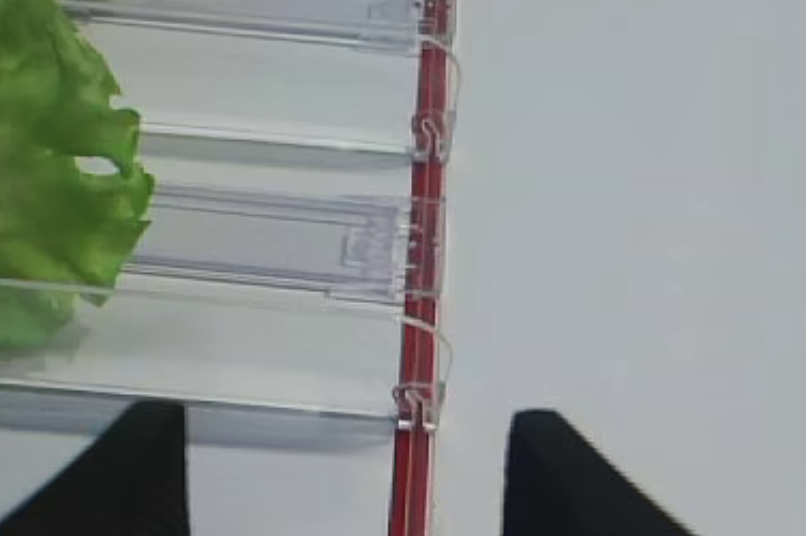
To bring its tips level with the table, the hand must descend 16.9 centimeters.
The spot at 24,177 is 5.5 centimeters above the table.
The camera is 28.2 centimeters above the table.
